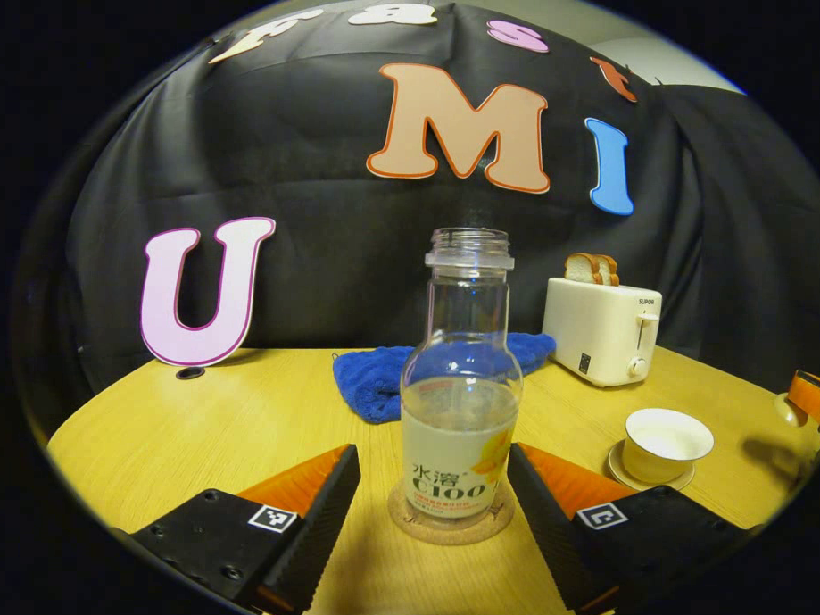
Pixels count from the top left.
Question: If the bottle at (459, 386) is towed to the right on screen, is it being pulled toward the round white teacup at (653, 436)?
Answer: Yes.

Question: Dragging a cursor across the photo from the left edge to the right edge, which would it pass first, the bottle at (459, 386) or the round white teacup at (653, 436)?
Answer: The bottle.

Question: With pixel columns counted from the left edge, is the centre column minus the white toaster at (601, 318)'s column positive or negative?
Answer: Negative.

Question: If this photo were turned upside down, which would then appear higher in it: the round white teacup at (653, 436) or the white toaster at (601, 318)?
Answer: The round white teacup.

